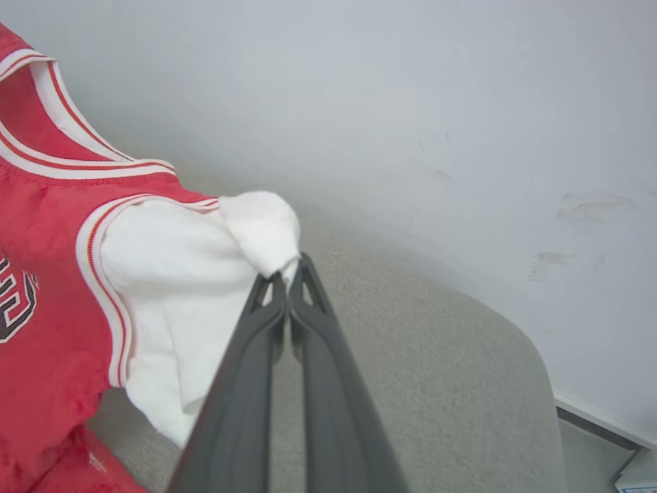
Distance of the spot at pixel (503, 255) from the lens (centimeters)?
approx. 56.0 cm
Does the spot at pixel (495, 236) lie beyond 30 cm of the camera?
yep
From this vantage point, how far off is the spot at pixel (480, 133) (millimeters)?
approx. 447 mm
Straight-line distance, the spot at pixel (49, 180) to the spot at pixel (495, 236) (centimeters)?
approx. 55.9 cm
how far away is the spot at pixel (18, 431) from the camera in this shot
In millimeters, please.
approx. 181 mm
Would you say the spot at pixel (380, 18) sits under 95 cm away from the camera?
yep
